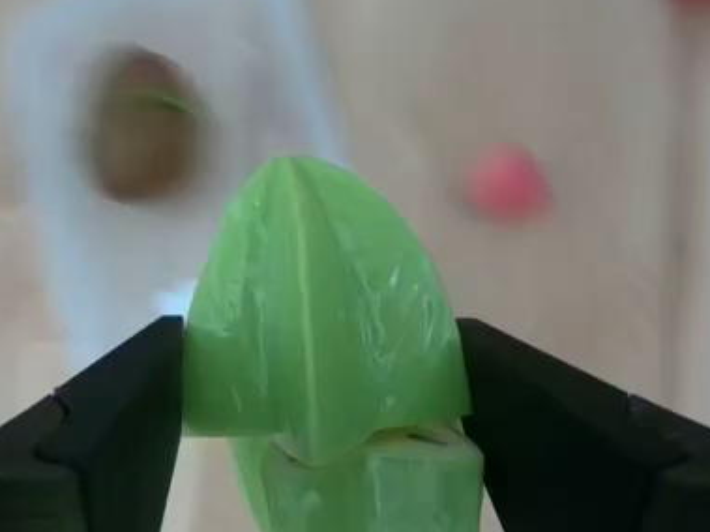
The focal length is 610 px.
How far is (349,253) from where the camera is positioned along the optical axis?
0.100m

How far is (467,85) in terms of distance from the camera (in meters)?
0.273

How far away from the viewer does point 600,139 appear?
26.7cm

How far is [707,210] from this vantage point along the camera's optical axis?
26.1 cm

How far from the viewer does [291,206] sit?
0.329ft

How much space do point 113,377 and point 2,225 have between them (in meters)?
0.257

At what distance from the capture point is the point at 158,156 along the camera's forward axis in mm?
237

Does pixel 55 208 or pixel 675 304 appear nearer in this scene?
pixel 675 304

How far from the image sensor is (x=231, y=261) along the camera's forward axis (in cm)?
10.1

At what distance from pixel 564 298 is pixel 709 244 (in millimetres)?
59

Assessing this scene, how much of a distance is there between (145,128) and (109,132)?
1.6 centimetres

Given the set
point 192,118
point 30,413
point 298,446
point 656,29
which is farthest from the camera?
point 656,29

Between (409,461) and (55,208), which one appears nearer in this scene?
(409,461)

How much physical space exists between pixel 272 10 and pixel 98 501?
268mm

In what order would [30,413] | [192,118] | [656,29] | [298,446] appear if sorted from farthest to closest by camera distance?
1. [656,29]
2. [192,118]
3. [298,446]
4. [30,413]

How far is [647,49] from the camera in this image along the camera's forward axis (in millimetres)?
269

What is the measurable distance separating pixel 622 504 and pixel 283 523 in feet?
0.162

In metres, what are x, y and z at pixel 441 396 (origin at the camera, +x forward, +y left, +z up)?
(0.098, -0.013, -0.020)

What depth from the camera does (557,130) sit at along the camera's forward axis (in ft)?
0.881

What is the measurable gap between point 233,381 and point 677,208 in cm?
22.7

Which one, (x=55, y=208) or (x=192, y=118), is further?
(x=55, y=208)

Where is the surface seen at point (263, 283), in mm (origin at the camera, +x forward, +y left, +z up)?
(98, 15, -3)

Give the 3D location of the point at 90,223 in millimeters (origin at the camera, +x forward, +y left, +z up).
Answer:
(281, 129, 20)
